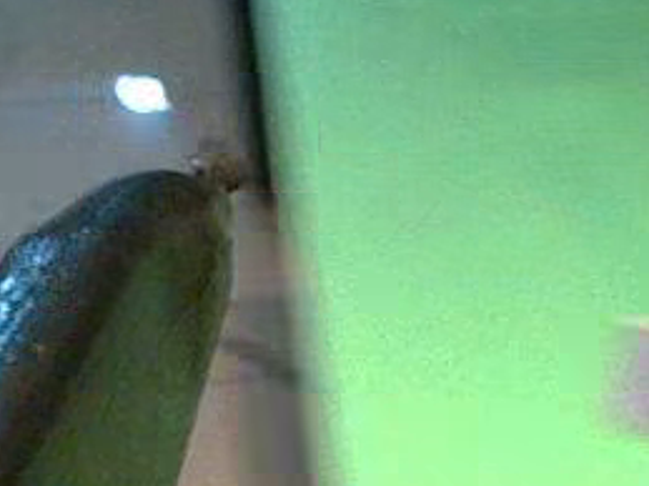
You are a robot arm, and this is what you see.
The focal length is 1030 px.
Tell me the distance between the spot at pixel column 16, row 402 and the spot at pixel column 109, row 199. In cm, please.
about 2.5cm
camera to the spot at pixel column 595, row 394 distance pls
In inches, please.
about 12.6in
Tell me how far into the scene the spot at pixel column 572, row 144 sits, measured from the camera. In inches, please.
about 17.3in
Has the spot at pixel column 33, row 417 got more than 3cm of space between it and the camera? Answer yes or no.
yes
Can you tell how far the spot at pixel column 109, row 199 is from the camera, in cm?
about 9.0cm
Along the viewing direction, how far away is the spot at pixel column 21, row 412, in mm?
about 68mm
